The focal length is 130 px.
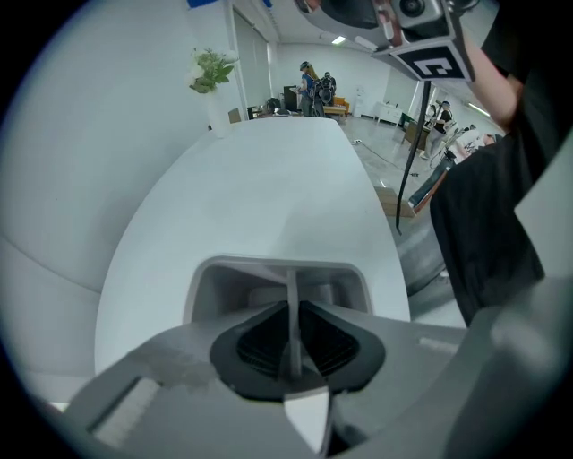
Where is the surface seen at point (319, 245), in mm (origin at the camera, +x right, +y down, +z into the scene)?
(40, 17, 190)

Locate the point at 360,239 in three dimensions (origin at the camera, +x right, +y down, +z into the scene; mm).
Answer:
(104, 9, 191)

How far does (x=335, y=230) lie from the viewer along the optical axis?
201 mm

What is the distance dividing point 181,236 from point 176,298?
111 mm

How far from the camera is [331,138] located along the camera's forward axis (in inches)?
15.17

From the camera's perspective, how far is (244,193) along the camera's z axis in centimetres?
25.4

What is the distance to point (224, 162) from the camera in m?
0.33

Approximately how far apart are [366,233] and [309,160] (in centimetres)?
22.4

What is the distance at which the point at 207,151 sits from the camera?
383mm

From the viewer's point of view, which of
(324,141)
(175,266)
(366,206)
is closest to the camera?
(175,266)

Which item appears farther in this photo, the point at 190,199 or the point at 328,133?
the point at 328,133

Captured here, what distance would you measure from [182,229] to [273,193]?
187 millimetres

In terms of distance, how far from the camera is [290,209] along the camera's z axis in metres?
0.23

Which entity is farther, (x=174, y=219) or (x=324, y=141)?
(x=324, y=141)

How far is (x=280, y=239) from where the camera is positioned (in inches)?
7.76

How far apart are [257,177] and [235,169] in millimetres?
75

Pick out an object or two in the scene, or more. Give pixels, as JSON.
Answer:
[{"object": "box", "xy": [278, 279]}]

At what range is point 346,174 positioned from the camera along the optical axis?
0.28 meters
